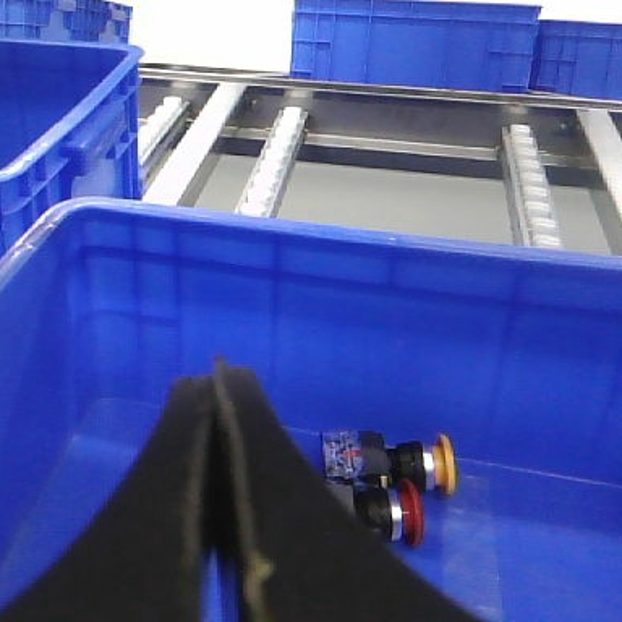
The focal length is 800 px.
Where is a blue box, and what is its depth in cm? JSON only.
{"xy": [350, 39], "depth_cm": 144.0}
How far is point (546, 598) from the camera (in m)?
0.45
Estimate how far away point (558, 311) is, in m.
0.46
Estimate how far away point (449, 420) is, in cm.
51.4
